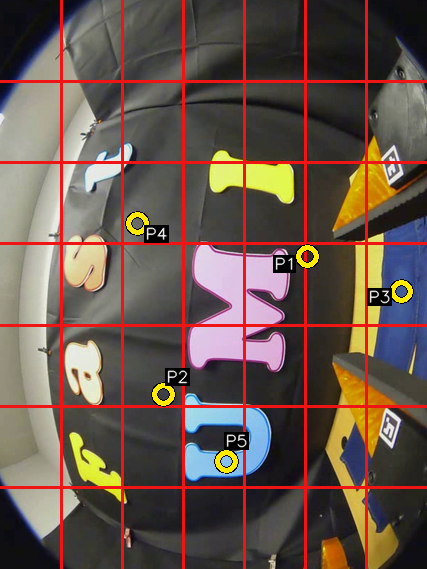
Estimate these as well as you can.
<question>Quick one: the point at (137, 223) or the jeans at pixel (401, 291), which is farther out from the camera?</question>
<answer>the point at (137, 223)</answer>
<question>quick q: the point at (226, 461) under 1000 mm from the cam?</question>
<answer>yes</answer>
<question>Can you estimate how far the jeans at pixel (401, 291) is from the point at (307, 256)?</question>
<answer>333 mm</answer>
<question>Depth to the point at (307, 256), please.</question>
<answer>633 mm</answer>
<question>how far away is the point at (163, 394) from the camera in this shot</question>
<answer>642 mm</answer>
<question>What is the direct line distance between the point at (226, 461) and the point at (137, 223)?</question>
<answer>850 mm</answer>
